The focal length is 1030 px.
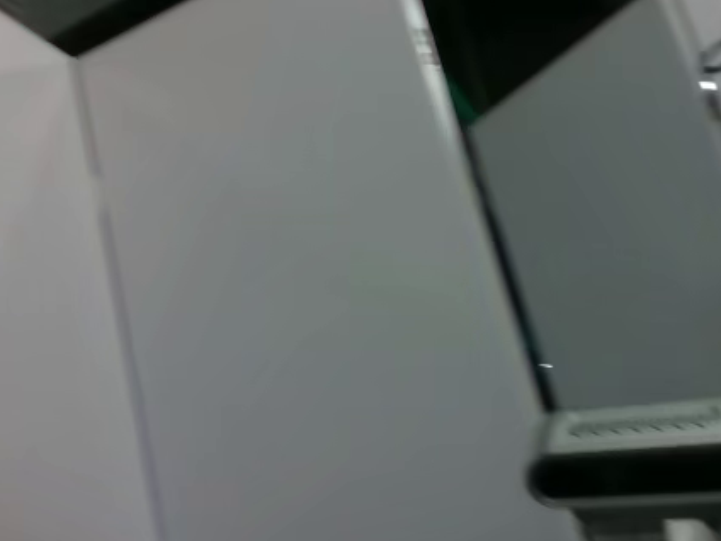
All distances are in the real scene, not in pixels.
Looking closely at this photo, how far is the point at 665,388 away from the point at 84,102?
2.711 feet

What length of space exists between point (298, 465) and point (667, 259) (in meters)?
0.68

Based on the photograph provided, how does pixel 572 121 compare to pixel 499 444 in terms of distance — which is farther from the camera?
pixel 572 121

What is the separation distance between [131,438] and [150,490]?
0.177 ft

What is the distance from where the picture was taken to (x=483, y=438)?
0.90 meters

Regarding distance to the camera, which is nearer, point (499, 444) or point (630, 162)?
point (499, 444)

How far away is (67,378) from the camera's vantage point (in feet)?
3.10

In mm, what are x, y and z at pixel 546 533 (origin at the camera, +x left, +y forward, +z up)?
(-156, 861, -220)

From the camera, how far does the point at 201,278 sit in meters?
1.03

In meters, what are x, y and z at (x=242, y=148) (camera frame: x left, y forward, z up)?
(0.120, 1.062, 0.124)

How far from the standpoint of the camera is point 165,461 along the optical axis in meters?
0.99

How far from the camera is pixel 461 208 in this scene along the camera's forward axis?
96.4 centimetres

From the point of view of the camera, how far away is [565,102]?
1.57m

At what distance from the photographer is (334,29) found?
1.06 meters

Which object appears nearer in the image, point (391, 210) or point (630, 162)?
point (391, 210)

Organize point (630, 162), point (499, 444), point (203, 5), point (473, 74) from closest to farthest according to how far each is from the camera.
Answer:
point (499, 444) → point (203, 5) → point (630, 162) → point (473, 74)

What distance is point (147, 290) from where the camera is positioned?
1051mm

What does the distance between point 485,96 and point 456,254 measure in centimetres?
330.4

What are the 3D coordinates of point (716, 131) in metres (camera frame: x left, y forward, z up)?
(-0.457, 1.364, 0.177)

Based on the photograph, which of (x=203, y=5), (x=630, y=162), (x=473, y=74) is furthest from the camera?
(x=473, y=74)

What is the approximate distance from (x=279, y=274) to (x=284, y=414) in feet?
0.45

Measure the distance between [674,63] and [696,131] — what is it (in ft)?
0.34

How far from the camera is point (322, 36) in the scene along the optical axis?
1.07 metres
